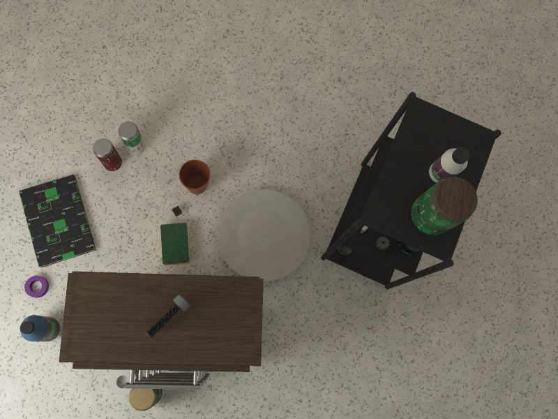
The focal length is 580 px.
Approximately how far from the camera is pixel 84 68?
170.8 cm

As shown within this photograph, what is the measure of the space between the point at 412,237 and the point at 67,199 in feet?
3.171

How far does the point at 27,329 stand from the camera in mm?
1373

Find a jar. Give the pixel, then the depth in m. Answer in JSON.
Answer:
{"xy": [444, 206], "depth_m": 1.034}

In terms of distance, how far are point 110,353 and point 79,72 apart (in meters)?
0.984

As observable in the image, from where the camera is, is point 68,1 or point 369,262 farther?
point 68,1

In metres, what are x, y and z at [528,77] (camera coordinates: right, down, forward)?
(0.785, -0.416, 1.812)

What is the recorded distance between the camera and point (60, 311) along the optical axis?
1545mm

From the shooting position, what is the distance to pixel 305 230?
5.335ft

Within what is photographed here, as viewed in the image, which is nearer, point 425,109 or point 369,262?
point 425,109

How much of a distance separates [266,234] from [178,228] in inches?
9.77

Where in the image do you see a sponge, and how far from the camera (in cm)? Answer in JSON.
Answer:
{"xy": [174, 244], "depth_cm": 157.6}

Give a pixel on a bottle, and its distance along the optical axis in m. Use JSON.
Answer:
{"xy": [449, 164], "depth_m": 1.104}

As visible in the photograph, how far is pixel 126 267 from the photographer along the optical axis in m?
1.585

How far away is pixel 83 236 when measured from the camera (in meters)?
1.578

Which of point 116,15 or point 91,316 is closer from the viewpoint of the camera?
point 91,316

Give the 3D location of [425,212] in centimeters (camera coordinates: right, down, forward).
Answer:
(27.6, 0.6, 108.7)

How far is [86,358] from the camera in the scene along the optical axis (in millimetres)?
1033

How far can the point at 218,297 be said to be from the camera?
3.527 feet

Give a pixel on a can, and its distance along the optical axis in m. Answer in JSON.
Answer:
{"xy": [107, 154], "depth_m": 1.517}

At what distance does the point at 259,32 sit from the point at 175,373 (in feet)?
3.387
